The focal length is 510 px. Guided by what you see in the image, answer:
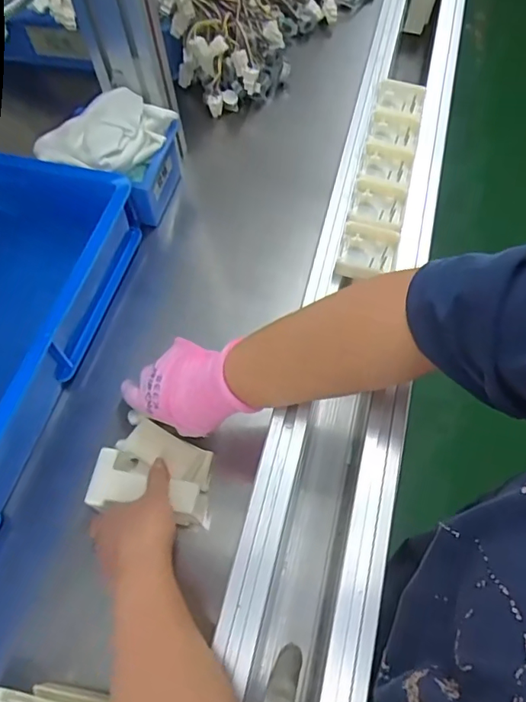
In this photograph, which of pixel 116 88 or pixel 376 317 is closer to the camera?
pixel 376 317

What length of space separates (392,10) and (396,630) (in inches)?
29.79

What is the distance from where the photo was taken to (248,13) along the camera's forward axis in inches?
29.05

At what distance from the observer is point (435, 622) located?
0.276 metres

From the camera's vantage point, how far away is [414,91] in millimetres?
561

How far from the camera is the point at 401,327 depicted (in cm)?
33.0

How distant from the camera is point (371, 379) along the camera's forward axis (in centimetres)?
36.2

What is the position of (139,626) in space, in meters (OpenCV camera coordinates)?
(-0.075, 0.165, 0.310)

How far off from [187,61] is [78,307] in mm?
425

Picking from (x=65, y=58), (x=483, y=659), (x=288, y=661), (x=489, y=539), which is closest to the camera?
(x=483, y=659)

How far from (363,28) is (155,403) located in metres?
0.790

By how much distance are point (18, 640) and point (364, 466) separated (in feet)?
1.268

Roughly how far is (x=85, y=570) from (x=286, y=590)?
8.62 inches

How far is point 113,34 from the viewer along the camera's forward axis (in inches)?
22.94

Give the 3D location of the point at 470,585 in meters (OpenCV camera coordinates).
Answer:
(0.101, 0.114, 0.250)

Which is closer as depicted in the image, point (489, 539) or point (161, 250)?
point (489, 539)

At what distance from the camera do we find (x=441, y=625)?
0.890ft

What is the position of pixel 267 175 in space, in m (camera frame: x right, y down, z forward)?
(0.007, -0.250, 0.733)

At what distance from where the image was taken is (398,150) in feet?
1.711

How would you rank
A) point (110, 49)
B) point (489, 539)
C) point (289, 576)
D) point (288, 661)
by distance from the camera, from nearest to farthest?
1. point (489, 539)
2. point (288, 661)
3. point (289, 576)
4. point (110, 49)

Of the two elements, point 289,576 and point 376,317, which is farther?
point 289,576

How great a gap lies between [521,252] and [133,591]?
311 mm

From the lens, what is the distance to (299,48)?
0.854m
